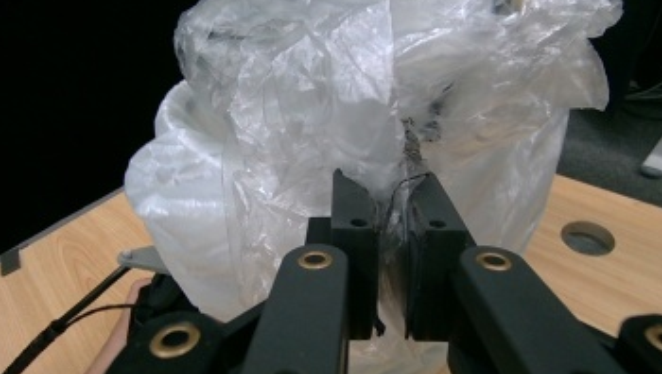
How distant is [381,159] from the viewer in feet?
0.30

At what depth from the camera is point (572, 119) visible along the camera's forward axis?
1.63 m

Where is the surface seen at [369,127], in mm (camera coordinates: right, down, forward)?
(9, -13, 92)

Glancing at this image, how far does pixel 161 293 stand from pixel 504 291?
27.4 cm

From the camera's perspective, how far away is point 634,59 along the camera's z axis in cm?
136.7

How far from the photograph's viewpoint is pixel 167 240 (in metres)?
0.15

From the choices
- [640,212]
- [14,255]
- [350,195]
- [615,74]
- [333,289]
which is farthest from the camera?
[615,74]

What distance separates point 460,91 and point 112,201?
0.62 meters

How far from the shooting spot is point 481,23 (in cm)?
9.2

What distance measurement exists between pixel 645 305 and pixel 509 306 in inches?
15.31

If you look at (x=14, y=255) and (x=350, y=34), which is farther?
(x=14, y=255)

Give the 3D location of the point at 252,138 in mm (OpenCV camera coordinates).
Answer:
(-21, -13, 113)

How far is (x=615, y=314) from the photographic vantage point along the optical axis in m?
0.34

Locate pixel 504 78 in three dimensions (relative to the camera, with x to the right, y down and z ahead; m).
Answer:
(0.042, -0.026, 0.096)

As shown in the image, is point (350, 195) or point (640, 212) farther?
point (640, 212)

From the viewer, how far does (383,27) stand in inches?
3.62

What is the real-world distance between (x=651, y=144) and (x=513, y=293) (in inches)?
70.66

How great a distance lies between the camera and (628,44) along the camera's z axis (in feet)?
4.36

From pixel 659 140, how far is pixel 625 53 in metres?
0.36

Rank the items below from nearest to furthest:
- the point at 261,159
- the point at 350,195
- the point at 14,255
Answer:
the point at 350,195 < the point at 261,159 < the point at 14,255

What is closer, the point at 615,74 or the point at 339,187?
the point at 339,187

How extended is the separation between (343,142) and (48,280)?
0.54 metres

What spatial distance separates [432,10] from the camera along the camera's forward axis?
94 mm
